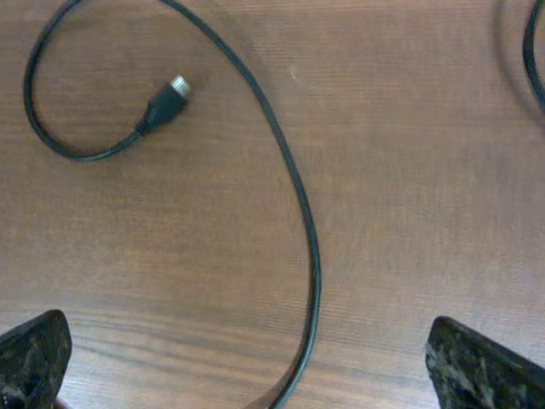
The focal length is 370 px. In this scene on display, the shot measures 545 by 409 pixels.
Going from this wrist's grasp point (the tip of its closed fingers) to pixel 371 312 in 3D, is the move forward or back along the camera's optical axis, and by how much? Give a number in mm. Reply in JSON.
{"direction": "forward", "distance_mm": 155}

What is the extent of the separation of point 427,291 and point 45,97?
332 millimetres

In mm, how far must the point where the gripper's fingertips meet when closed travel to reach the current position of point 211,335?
180

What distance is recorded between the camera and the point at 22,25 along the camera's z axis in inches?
12.16

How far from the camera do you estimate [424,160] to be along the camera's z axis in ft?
0.838

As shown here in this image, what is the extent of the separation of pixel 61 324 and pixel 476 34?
29.6 cm

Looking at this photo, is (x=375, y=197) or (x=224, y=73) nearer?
(x=375, y=197)

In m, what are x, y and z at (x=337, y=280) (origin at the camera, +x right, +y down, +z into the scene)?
(0.044, 0.051, 0.254)

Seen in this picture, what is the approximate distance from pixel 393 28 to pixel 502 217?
0.490ft

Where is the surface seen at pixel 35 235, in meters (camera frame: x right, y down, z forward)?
(-0.192, 0.025, 0.287)

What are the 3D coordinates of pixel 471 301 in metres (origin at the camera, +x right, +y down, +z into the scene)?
(0.127, 0.062, 0.243)

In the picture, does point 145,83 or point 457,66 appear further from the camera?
point 145,83

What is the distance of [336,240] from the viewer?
0.257 metres

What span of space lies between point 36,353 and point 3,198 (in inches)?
10.96

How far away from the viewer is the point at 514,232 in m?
0.244

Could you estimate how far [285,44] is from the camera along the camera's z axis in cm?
27.6

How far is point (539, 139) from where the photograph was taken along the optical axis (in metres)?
0.248

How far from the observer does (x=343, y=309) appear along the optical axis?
252 mm

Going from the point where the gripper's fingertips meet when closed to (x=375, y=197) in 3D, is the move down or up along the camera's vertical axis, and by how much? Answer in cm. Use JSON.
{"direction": "up", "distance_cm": 4.0}

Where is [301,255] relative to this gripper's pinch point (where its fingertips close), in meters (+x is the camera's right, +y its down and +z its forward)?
(0.026, 0.001, 0.164)

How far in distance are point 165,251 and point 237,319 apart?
0.073 m

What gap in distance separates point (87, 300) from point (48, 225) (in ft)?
0.229

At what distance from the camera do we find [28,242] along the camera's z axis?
28.7cm

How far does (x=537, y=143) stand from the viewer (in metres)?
0.248

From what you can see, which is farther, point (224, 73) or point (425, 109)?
point (224, 73)
